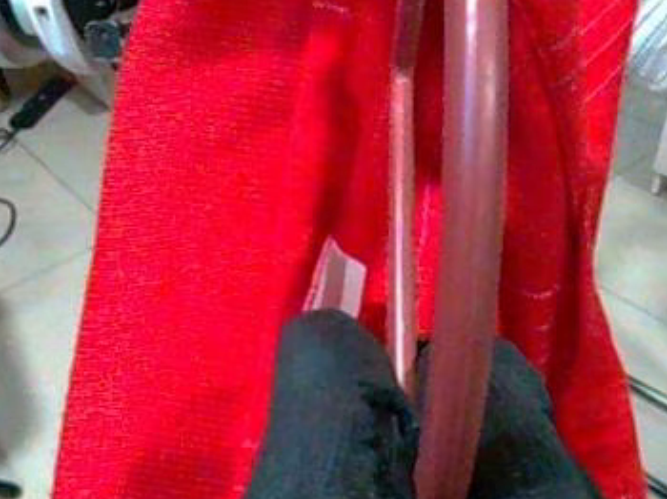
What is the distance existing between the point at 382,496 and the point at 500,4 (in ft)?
0.125

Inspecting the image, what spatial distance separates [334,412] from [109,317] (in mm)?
65

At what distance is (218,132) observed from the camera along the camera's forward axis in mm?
131

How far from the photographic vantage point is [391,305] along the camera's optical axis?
12.1cm

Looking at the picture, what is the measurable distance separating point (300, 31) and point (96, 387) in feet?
0.223

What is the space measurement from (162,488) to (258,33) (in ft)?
0.247

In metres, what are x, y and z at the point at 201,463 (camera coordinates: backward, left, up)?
(-0.117, 0.020, -0.033)

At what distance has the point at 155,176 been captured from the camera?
128 mm

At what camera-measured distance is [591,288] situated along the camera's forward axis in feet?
0.454

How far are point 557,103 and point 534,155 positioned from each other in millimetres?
12

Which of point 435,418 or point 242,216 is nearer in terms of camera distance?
point 435,418

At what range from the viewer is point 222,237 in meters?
0.128

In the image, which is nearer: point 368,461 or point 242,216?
point 368,461

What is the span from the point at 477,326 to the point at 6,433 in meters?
1.241

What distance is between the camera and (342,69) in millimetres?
137

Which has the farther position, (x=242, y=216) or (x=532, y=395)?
(x=242, y=216)

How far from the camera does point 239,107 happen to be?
0.132 m

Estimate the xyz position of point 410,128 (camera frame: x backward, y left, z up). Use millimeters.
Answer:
(-132, -13, 21)

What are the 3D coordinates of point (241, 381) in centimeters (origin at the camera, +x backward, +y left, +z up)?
(-12.3, 1.5, -2.1)

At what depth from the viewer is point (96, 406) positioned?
0.383ft

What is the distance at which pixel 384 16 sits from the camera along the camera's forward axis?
0.138 meters
